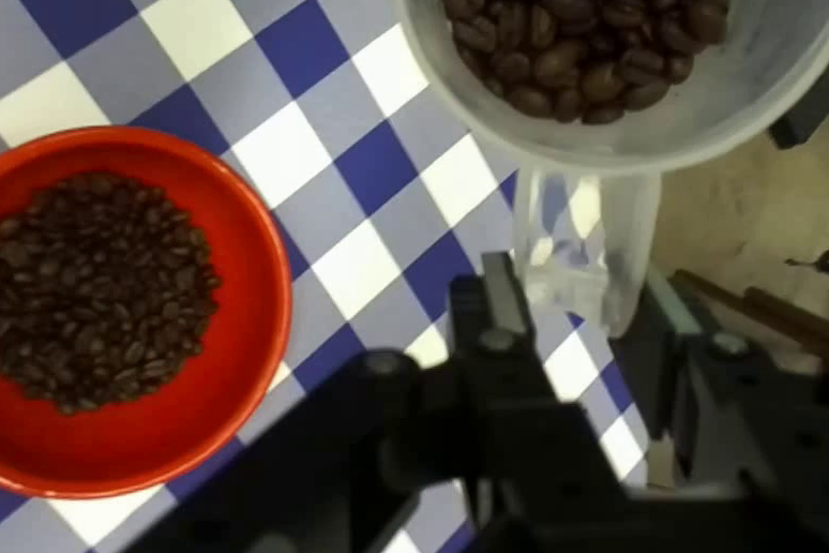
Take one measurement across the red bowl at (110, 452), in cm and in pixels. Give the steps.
Physical size ~ 15.7 cm
Edges: (92, 128), (92, 496)
Size in the image = 496 - 128 = 368 px
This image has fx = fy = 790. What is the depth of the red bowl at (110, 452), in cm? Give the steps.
Distance from the camera = focal length * physical size / size in the image = 790 * 15.7 / 368 = 33.7 cm
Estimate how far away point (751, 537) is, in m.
0.091
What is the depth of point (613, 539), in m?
0.079
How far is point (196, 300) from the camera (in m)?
0.390
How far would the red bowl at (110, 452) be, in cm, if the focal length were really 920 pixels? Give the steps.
Distance from the camera = focal length * physical size / size in the image = 920 * 15.7 / 368 = 39.2 cm
